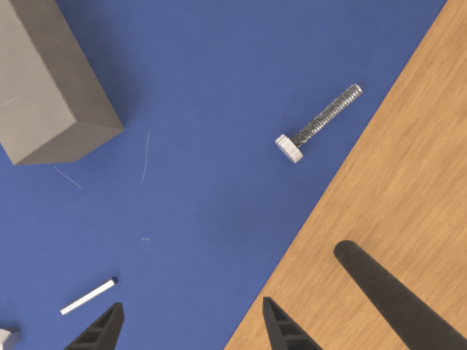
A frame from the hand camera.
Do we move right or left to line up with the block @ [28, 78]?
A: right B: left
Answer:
B
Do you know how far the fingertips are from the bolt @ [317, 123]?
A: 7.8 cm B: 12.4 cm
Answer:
B
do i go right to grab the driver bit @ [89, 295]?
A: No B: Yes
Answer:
A
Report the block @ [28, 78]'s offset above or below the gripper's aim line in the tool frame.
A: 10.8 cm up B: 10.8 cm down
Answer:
A
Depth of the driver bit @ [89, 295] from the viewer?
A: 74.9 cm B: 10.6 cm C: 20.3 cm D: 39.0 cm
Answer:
C
